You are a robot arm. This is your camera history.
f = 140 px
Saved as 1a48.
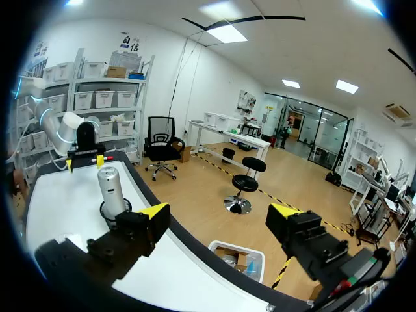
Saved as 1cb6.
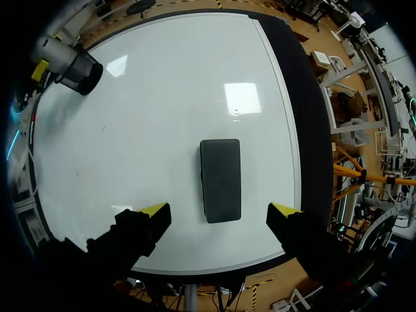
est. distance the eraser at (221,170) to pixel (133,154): 0.5 feet
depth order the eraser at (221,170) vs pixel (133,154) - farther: pixel (133,154)
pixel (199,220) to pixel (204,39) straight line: 1.1 feet
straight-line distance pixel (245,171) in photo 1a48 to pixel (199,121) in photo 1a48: 4.9 feet
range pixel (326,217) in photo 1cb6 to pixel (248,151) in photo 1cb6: 0.9 feet
